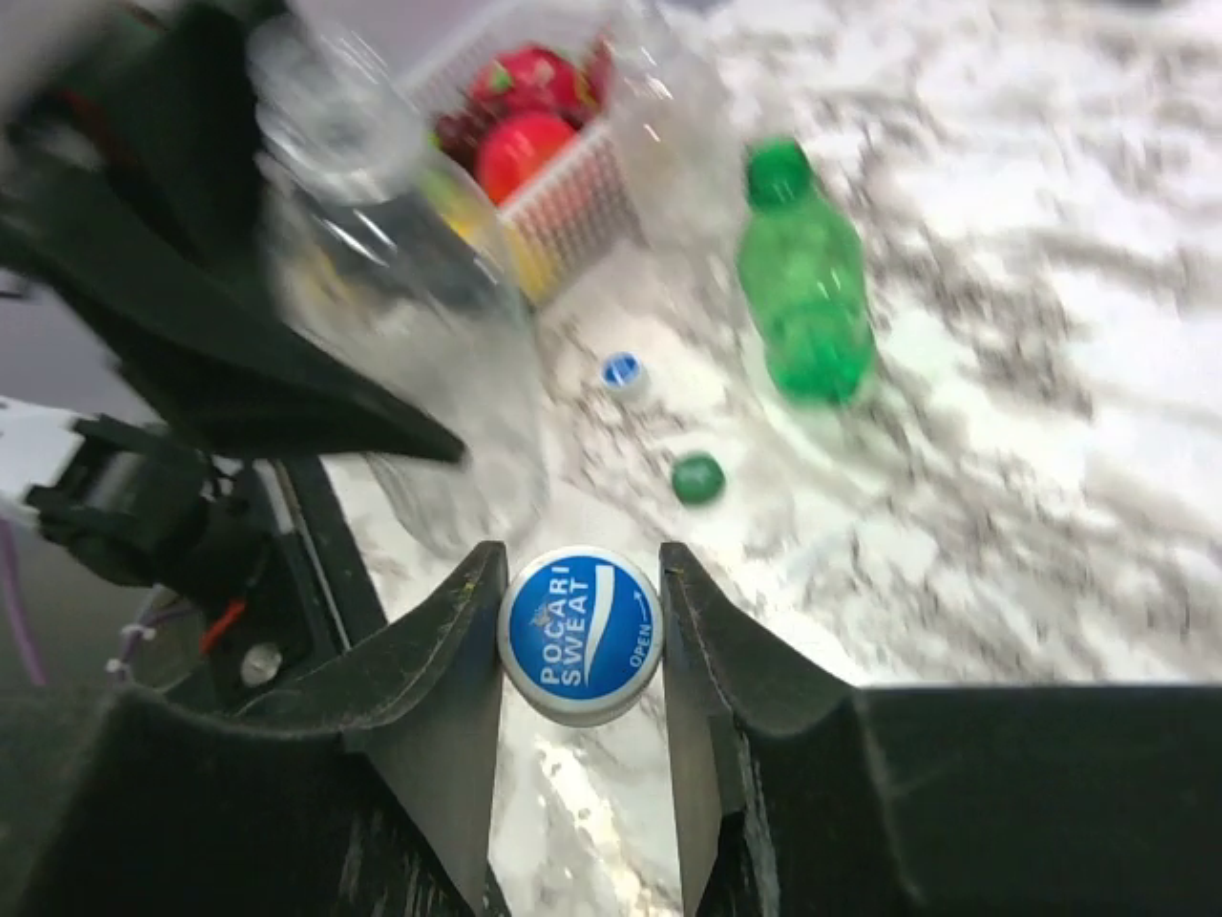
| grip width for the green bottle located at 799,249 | 6.1 centimeters |
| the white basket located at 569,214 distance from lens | 53.2 centimeters |
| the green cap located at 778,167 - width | 2.7 centimeters |
